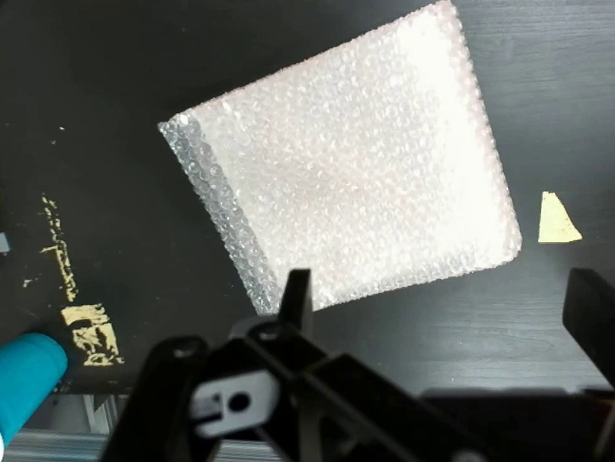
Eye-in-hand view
Query: How far away from the viewer does point (537, 47) sit, in metres?
Result: 0.374 metres.
Query: Can you tell how far the folded bubble wrap near (344, 167) is from the camera, in metres?
Result: 0.416 metres.
Query: How far back from the lens is point (362, 261), in metres?
Result: 0.445 metres.
Query: How far does the camera sit from point (551, 34), in metres?
Result: 0.370 metres.
Query: I want to know how far the folded bubble wrap near (344, 167) is from point (426, 316). Give it in metres.
Result: 0.177 metres.
